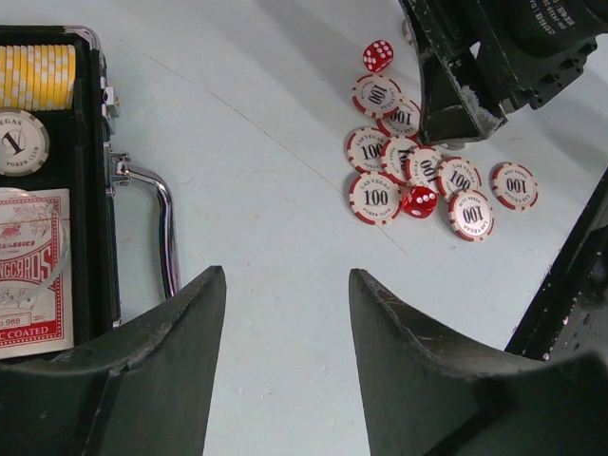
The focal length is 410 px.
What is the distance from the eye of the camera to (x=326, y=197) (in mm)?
293

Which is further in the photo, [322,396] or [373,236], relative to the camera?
[373,236]

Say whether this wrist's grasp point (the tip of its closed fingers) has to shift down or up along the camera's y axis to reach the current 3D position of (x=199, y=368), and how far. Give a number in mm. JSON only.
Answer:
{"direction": "down", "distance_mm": 20}

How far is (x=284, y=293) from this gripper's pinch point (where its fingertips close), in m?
0.121

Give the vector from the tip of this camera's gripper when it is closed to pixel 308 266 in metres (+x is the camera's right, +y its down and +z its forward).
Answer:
(0.010, 0.008, 0.127)

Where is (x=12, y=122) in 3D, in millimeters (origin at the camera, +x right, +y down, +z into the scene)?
(-170, -62, 231)

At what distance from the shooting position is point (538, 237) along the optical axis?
1.065 feet

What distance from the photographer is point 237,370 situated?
248 millimetres

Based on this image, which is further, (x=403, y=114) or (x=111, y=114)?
(x=403, y=114)

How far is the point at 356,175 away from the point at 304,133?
0.162 ft

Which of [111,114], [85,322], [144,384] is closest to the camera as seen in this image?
[144,384]

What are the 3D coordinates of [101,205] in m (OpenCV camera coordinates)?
(-0.112, -0.012, 0.221)

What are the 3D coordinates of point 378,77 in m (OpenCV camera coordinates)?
(0.059, -0.120, 0.328)

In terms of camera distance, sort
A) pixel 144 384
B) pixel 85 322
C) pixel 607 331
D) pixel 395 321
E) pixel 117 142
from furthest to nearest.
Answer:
pixel 607 331
pixel 117 142
pixel 85 322
pixel 395 321
pixel 144 384

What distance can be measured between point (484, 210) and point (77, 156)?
0.914 ft

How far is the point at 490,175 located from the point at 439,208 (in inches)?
2.28

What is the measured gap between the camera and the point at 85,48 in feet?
0.799

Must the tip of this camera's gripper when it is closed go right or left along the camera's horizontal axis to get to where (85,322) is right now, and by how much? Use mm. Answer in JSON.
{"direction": "left", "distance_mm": 104}

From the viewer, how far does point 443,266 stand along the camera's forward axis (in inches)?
11.77

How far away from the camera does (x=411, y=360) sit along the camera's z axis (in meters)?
0.076

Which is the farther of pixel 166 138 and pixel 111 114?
pixel 166 138

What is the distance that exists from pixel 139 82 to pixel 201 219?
11.1cm

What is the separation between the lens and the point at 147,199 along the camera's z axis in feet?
0.861

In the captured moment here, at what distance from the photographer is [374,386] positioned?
109mm

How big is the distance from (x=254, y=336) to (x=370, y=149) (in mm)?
160

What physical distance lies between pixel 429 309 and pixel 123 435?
25.4cm

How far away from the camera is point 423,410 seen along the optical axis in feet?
0.230
